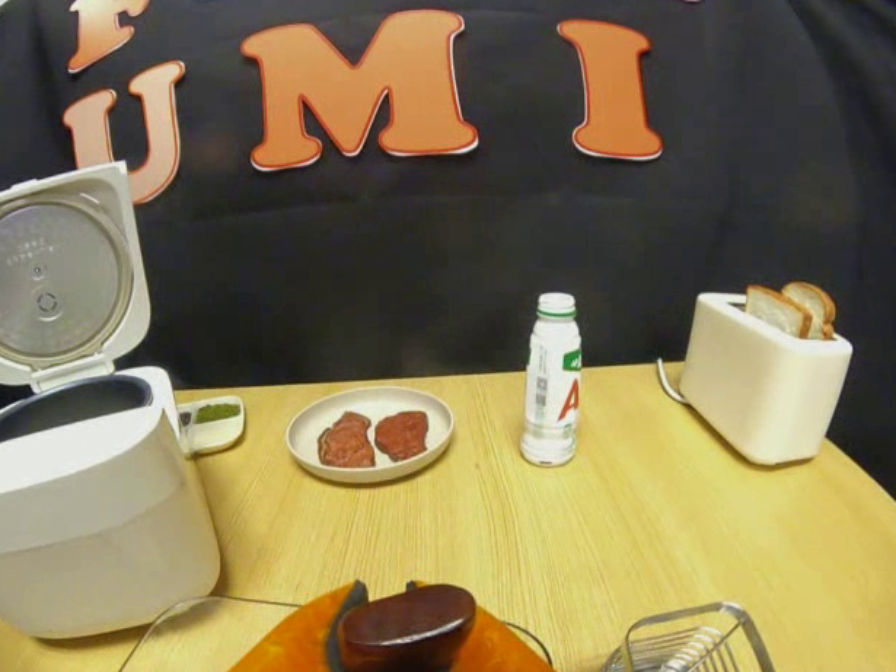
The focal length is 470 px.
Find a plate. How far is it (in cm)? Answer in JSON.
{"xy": [375, 404], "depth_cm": 60.6}
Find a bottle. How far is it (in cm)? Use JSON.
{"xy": [549, 411], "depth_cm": 41.7}
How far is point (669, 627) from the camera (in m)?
0.227
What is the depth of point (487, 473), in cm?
44.5
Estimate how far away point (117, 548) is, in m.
0.233
